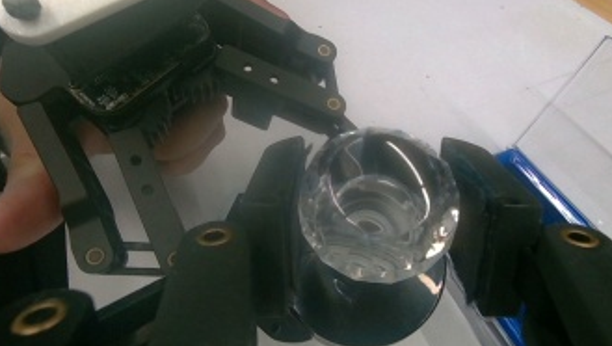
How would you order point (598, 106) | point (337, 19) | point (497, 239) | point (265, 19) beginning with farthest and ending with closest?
point (337, 19) → point (598, 106) → point (265, 19) → point (497, 239)

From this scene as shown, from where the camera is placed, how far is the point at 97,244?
0.396 ft

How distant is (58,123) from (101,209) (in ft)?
0.10

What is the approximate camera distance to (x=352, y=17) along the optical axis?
1.258 ft

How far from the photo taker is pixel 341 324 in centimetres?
9.2

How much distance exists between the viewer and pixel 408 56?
344 millimetres

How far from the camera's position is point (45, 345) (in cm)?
5.5

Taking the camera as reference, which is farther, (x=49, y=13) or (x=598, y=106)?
(x=598, y=106)

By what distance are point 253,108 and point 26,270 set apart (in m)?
0.25

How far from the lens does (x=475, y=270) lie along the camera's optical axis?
8.0 cm

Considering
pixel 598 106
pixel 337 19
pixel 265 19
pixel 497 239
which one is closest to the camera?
pixel 497 239

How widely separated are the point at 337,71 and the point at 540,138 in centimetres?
16.5

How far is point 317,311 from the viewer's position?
0.09m

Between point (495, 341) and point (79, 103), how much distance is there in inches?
8.13

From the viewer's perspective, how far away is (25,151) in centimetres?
14.2

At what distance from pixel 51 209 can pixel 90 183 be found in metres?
0.02

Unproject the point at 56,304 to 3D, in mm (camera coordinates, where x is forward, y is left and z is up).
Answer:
(62, 36, -19)

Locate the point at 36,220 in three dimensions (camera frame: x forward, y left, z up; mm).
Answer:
(133, 83, -15)

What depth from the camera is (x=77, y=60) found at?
0.12m

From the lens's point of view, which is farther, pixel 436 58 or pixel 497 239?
pixel 436 58

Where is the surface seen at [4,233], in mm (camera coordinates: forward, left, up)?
(129, 90, -18)

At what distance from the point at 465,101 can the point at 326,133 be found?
196mm
